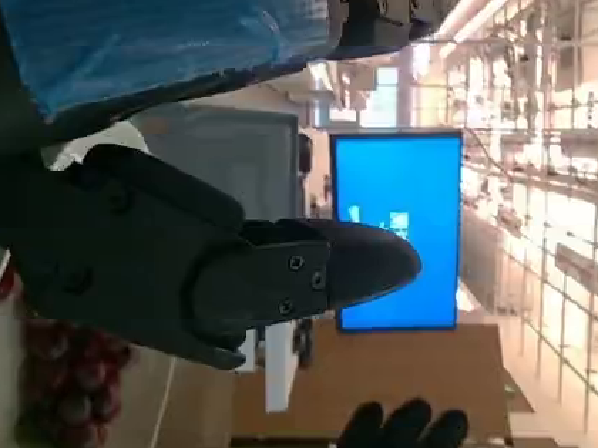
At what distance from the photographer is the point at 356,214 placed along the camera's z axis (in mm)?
1204

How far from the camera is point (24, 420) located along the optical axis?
33.7cm

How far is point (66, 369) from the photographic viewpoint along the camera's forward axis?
37.1cm

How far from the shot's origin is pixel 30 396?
34.4cm

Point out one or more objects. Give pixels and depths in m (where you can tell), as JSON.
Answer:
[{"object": "grapes", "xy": [66, 387], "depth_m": 0.371}, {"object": "pale plate", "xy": [151, 440]}]
